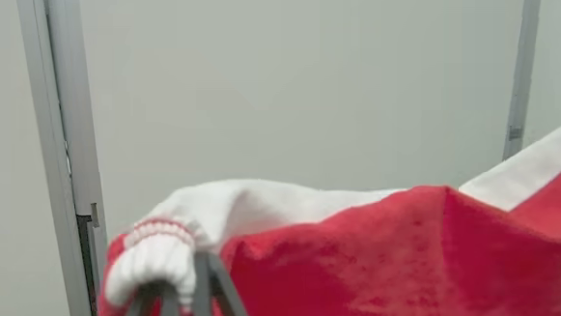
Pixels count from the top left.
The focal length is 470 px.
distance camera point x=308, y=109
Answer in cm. Approximately 84.2 cm.
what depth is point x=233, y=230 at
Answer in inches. Maybe 4.6 in.
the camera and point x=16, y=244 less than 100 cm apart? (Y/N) Y
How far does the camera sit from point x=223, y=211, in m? It's 0.108 m away.
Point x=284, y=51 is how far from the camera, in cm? That's 79.2 cm.
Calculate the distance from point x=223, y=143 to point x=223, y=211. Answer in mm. My estimate is 635 mm.
